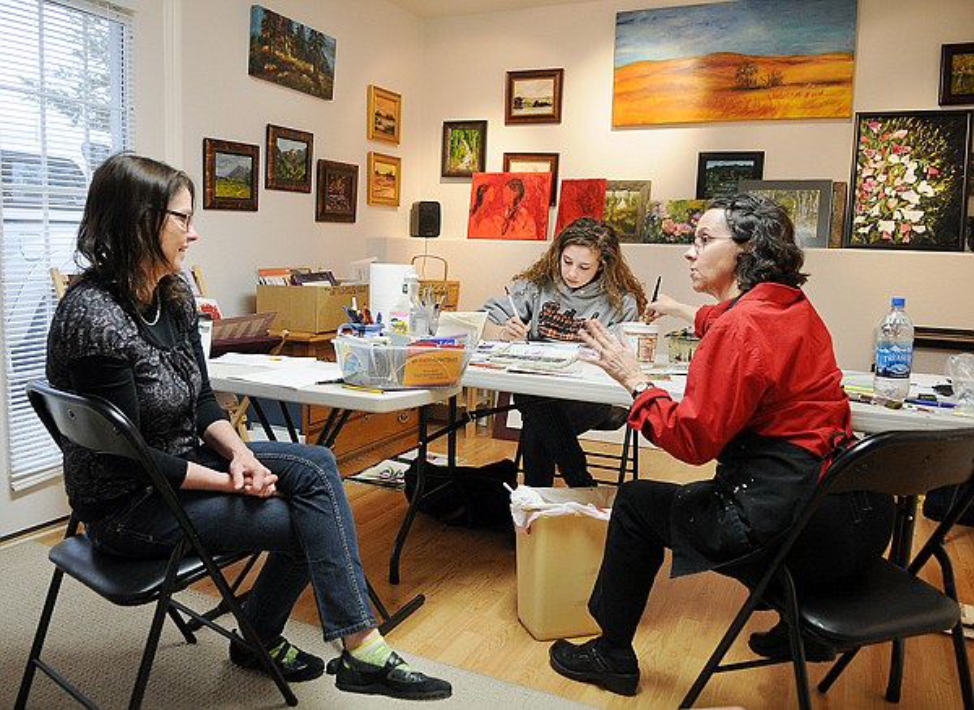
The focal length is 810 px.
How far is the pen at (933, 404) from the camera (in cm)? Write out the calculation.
Opposite edges: (905, 404), (955, 405)
Real size parallel to the image plane ≈ 13.6 cm
Size in the image = √((955 - 905)² + (405 - 404)²) = 50 px
Depth = focal length · real size / size in the image = 810 · 13.6 / 50 = 220.3 cm
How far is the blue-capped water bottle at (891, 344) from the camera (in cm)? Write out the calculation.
Opposite edges: (898, 297), (889, 402)
Real size parallel to the image plane ≈ 29.0 cm
Size in the image = √((898 - 889)² + (402 - 297)²) = 105 px
Depth = focal length · real size / size in the image = 810 · 29.0 / 105 = 223.7 cm
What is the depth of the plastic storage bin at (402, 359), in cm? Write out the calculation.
Opposite edges: (336, 359), (467, 363)
Real size parallel to the image plane ≈ 35.2 cm
Size in the image = √((467 - 336)² + (363 - 359)²) = 131 px
Depth = focal length · real size / size in the image = 810 · 35.2 / 131 = 217.6 cm
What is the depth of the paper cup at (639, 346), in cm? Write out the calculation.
Opposite edges: (642, 322), (642, 364)
Real size parallel to the image plane ≈ 13.6 cm
Size in the image = 364 - 322 = 42 px
Depth = focal length · real size / size in the image = 810 · 13.6 / 42 = 262.3 cm
